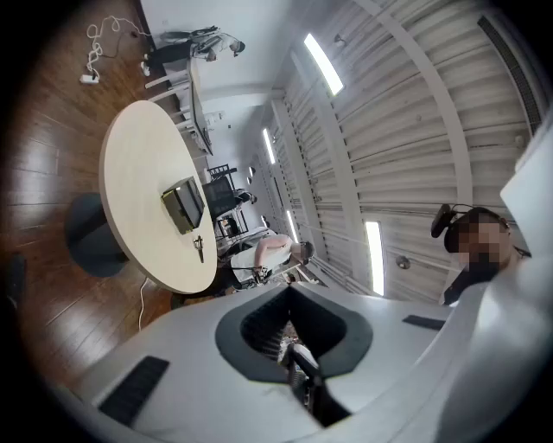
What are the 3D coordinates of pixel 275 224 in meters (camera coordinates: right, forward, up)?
(-0.378, 4.609, -0.229)

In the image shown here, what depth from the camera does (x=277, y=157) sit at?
4.02 m

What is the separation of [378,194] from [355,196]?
0.44 metres

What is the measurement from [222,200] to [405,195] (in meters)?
2.59

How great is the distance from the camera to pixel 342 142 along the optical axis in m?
2.02

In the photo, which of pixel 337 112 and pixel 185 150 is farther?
pixel 337 112

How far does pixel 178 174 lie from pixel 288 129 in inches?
134.61

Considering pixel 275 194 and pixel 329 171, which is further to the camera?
pixel 275 194

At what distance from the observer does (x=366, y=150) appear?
1739 mm

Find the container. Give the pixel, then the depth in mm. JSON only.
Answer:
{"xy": [185, 203], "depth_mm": 490}

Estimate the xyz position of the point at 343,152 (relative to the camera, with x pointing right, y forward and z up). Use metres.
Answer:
(1.028, 2.062, 1.170)

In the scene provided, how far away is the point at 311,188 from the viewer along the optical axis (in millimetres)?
3580

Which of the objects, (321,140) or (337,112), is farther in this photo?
(321,140)

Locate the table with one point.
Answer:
[139,164]

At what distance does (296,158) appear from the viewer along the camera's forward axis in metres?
3.34

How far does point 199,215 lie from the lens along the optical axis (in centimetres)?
62.3

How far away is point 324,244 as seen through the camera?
12.843 ft

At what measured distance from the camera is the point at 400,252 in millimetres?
1715

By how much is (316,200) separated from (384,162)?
211.3cm
